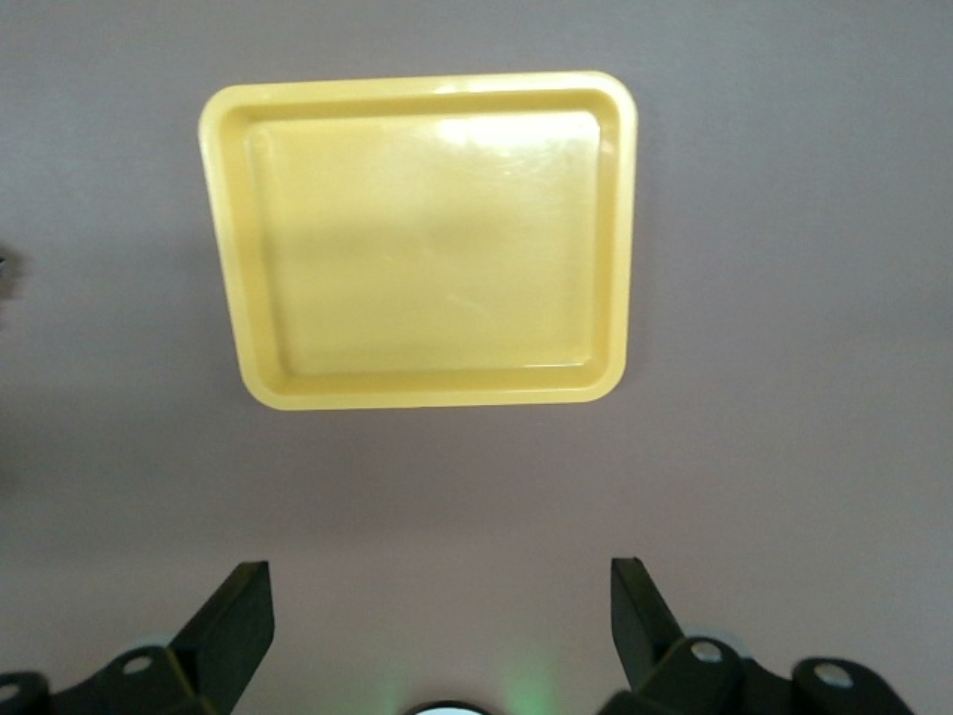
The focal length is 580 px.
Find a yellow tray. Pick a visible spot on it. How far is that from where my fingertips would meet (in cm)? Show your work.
Where the fingertips would meet: at (441, 569), depth ~ 16.4 cm
Yellow tray: at (425, 231), depth ~ 48.4 cm
Forward = object depth - fingertip depth = 48.4 - 16.4 = 32.0 cm
Right of the fingertips ~ -3.5 cm
Down from the fingertips ~ -16.7 cm
Distance = sqrt(forward**2 + right**2 + down**2) = sqrt(32.0**2 + (-3.5)**2 + (-16.7)**2) = 36.3 cm
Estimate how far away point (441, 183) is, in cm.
47.2
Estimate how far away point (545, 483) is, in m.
0.559
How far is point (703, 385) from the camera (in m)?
0.523
